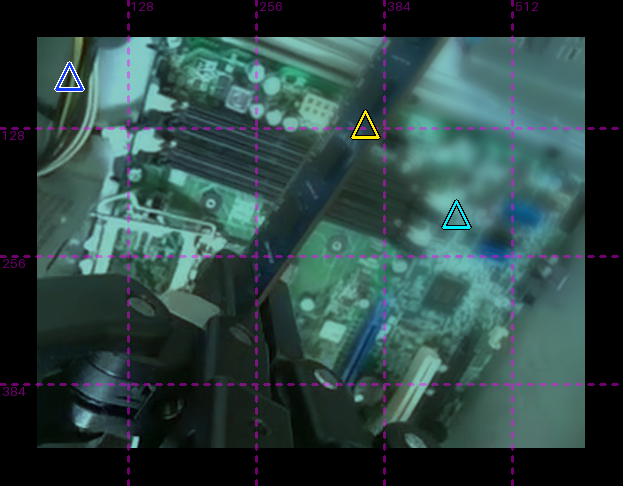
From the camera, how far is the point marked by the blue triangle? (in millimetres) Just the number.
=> 332
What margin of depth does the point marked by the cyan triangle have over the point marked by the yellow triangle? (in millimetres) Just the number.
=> 236
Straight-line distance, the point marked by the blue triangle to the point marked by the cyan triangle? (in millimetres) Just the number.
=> 219
